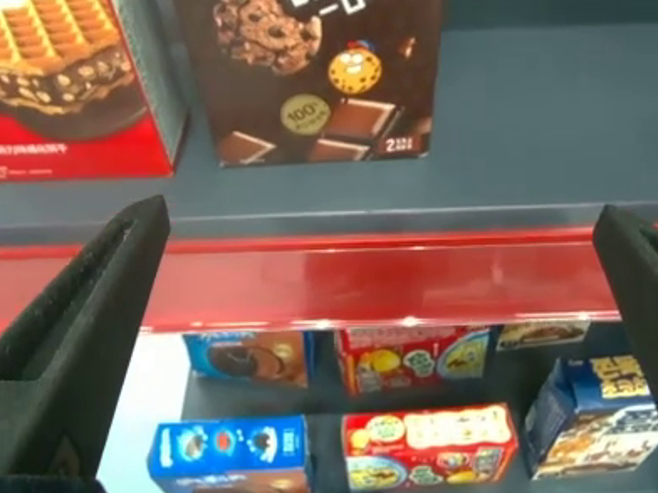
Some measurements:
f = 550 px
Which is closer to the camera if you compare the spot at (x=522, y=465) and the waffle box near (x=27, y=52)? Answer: The waffle box near (x=27, y=52)
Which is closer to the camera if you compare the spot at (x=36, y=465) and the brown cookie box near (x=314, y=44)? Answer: The spot at (x=36, y=465)
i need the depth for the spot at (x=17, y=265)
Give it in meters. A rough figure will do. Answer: 0.20 meters
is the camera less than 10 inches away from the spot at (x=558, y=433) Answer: No
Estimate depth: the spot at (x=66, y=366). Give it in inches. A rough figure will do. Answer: 3 inches
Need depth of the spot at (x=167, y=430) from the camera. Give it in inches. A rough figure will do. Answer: 18 inches
